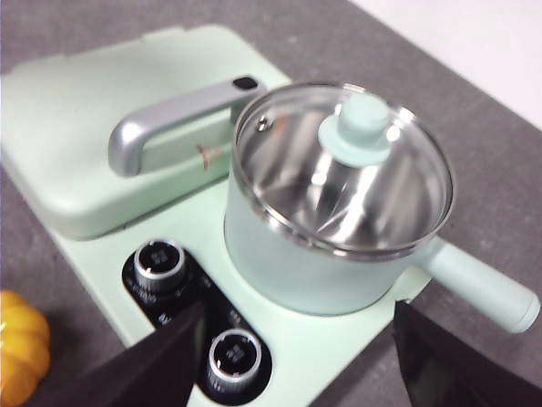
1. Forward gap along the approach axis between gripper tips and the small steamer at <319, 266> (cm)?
approx. 12 cm
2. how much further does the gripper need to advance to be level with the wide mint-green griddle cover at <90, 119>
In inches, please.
approx. 9 in
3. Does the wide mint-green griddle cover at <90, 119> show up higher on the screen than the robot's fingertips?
yes
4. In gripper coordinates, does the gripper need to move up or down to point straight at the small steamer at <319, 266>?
down
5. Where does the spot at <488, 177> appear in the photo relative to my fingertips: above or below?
above
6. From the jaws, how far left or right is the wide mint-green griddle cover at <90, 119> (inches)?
left by 7 in
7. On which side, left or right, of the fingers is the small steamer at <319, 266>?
right
